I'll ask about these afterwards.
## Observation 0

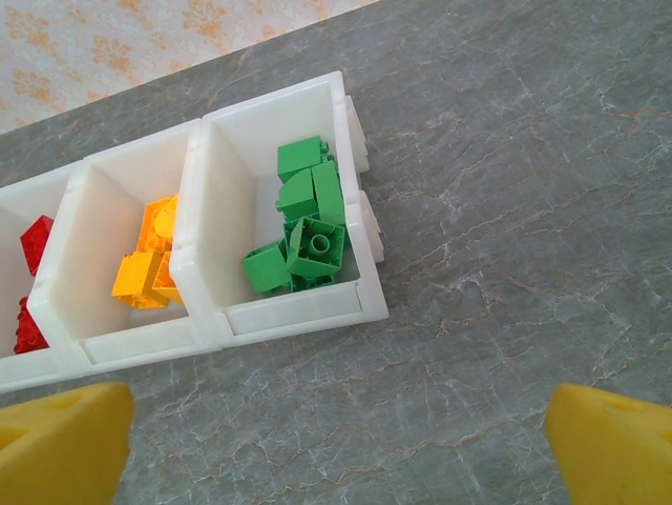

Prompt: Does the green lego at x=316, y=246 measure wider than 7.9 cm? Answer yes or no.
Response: no

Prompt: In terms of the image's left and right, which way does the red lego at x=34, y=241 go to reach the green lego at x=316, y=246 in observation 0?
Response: right

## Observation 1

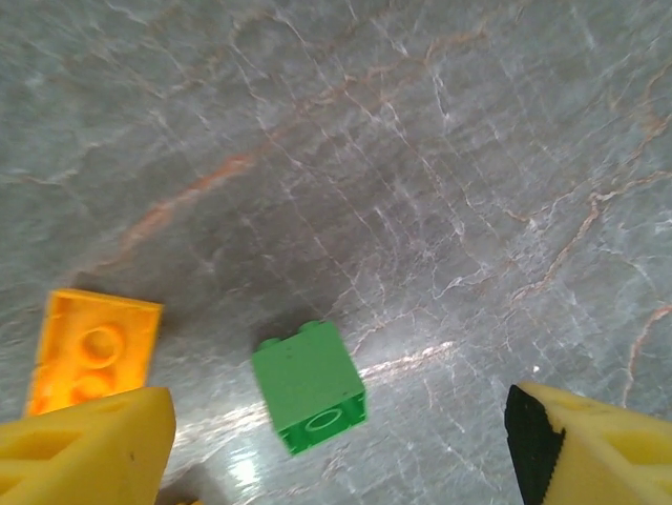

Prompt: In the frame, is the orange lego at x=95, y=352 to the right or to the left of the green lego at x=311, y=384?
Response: left

